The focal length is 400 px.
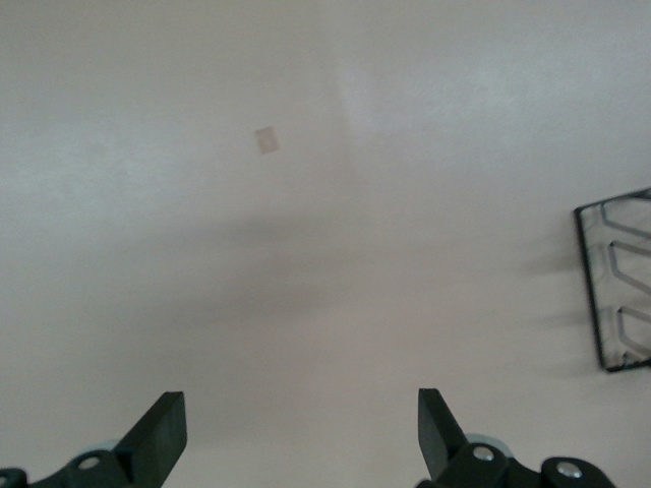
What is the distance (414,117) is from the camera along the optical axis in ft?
1.533

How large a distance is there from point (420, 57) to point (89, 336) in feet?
1.920

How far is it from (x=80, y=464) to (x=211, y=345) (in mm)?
473

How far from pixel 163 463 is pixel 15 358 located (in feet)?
2.054

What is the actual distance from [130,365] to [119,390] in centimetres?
4.9

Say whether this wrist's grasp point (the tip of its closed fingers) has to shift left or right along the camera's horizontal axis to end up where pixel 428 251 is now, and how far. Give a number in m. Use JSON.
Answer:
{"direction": "right", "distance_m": 0.138}

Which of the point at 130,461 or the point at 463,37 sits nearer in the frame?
the point at 130,461

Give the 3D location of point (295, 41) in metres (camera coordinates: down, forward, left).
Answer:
(-0.243, 0.459, 0.039)

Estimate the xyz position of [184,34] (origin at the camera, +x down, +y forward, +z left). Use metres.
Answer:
(-0.257, 0.468, 0.172)

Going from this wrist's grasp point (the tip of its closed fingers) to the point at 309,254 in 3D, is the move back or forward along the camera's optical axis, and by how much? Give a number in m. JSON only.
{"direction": "forward", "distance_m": 0.351}

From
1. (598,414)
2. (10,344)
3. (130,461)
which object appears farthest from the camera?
(10,344)

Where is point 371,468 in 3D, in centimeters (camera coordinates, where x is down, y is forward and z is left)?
(32.5, 57.9, -6.4)

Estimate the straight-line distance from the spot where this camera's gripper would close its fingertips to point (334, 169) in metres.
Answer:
0.362

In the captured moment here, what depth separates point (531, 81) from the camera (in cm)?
44.8

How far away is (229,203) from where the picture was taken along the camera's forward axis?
509 mm

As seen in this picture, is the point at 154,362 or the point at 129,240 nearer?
the point at 129,240

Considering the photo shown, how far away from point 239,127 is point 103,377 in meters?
0.422

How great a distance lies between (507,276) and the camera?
0.500 m

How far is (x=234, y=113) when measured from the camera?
0.483 metres

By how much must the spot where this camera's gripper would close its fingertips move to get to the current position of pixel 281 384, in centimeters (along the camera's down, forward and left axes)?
(13.2, 39.7, 5.7)

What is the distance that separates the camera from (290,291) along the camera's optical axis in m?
0.529

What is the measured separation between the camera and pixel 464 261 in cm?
50.1

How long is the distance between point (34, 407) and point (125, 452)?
65.9 centimetres

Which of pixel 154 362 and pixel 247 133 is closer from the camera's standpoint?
pixel 247 133

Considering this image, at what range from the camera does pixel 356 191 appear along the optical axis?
49.3 centimetres

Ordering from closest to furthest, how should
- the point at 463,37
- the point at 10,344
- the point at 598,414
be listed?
the point at 463,37 < the point at 598,414 < the point at 10,344

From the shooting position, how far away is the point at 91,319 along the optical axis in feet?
1.849
